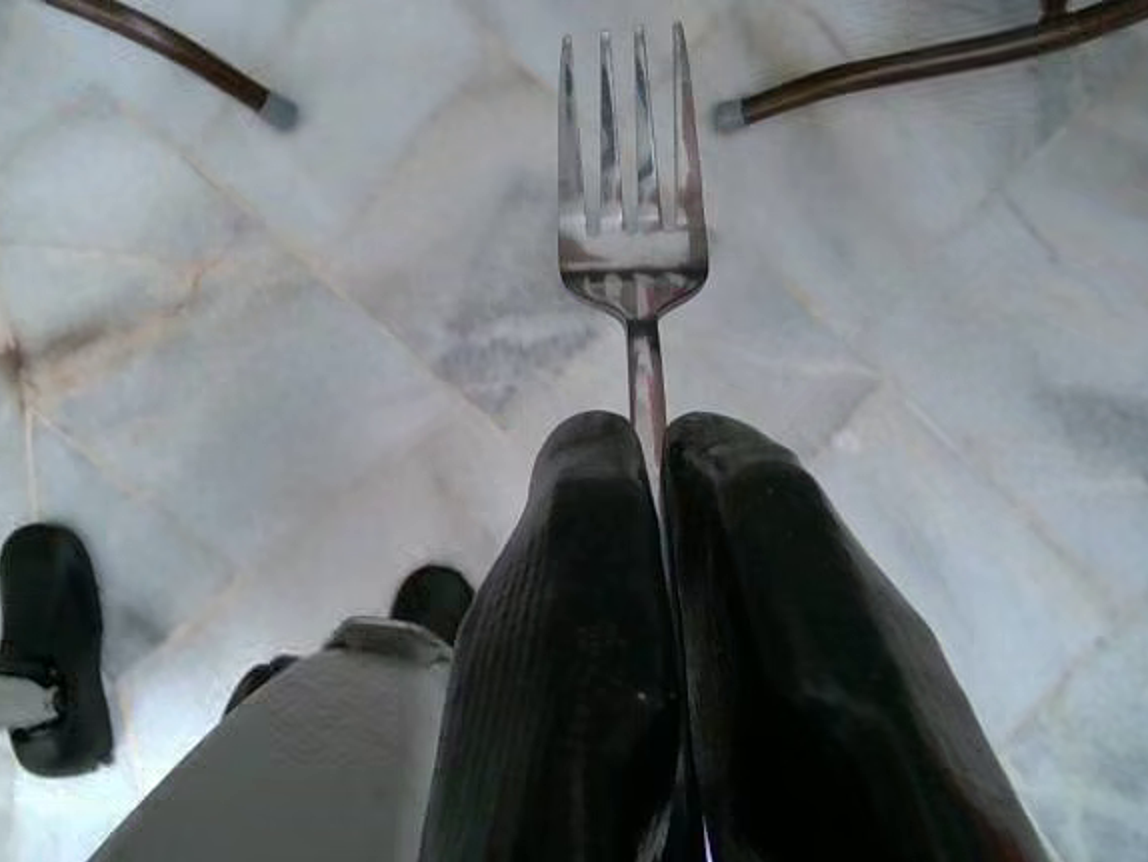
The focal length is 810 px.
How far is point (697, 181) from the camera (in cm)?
12.4
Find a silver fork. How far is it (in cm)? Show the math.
Pixel: (639, 269)
Opposite edges: (560, 272), (707, 259)
Span in pixels = sqrt((707 - 560)^2 + (272 - 259)^2) = 148 px
Actual span ≈ 2.2 cm
Distance from the camera = focal length * actual span / span in pixels = 810 * 2.2 / 148 = 12.0 cm
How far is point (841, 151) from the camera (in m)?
0.670
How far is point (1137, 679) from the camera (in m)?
0.634
